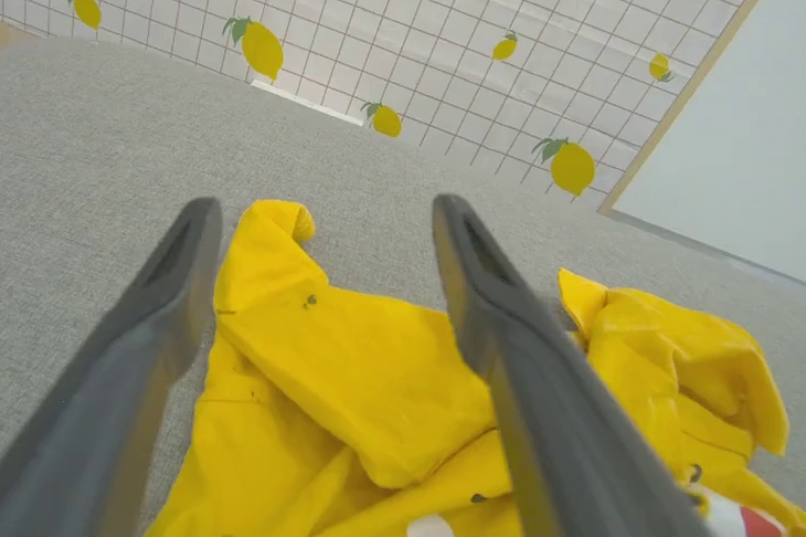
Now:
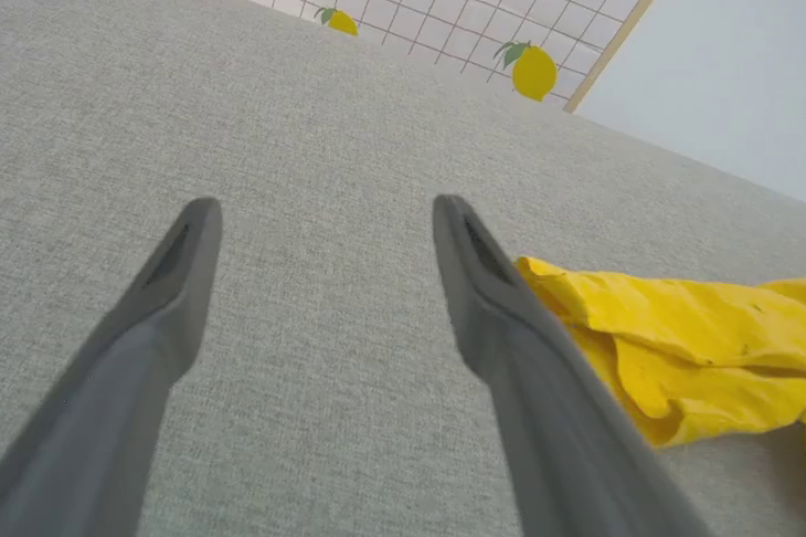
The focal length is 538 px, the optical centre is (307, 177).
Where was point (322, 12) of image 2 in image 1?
[368, 107]
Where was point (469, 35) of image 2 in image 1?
[508, 131]
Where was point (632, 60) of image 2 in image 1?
[671, 156]
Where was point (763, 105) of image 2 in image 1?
out of view
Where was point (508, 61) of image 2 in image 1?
[546, 156]
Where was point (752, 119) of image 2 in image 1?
[800, 217]
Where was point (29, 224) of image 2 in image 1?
hidden
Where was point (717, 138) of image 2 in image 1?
[764, 235]
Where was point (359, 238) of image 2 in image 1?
hidden
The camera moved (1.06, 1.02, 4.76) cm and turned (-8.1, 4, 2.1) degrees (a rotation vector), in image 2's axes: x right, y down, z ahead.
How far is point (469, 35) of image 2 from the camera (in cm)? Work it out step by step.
Same point in image 1: (508, 131)
Lens distortion: small
Corrected for the turn = (508, 131) rotated by (8.1, -4, -2.1) degrees = (467, 48)
Shift in y = 48 - 35 = 13 px
Pixels from centre = 48 - 177 = -129 px
Depth = (focal length · move down - pixels from centre · move ahead) / shift = (538 · 1.02 - (-129) · 4.76) / 13 = (548.76 - (-614.04)) / 13 = 1162.8 / 13 = 89.4 cm
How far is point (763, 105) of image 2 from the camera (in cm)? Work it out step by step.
Same point in image 1: out of view, so can't triangulate
Estimated depth ≈ 107.2 cm
